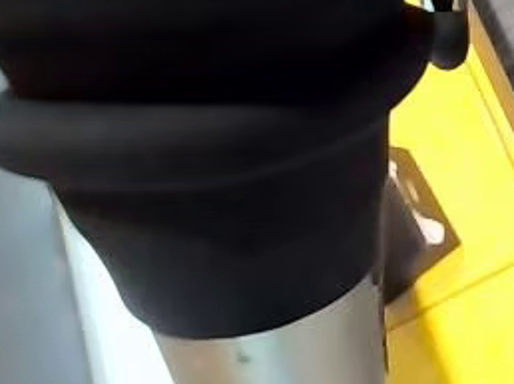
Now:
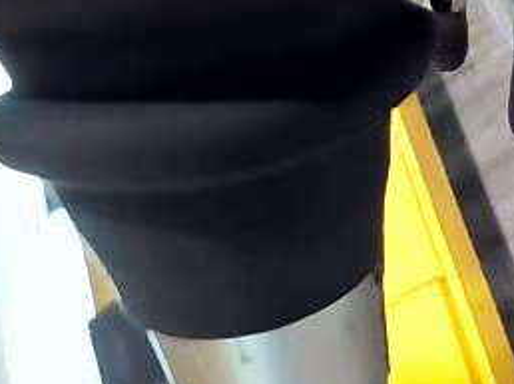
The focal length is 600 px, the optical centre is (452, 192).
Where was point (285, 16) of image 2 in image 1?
on the gripper
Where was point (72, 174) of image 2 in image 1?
on the gripper
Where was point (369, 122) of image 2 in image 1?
on the gripper
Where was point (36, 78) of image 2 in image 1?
on the gripper
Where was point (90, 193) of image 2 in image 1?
on the gripper
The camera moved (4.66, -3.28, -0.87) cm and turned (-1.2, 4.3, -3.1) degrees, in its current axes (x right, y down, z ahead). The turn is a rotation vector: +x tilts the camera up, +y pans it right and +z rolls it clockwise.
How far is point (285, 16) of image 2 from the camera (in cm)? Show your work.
In image 1: it moves with the camera, so can't triangulate
Depth ≈ 4.9 cm
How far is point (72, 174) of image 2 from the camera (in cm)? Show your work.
In image 1: it moves with the camera, so can't triangulate
Depth ≈ 5.2 cm
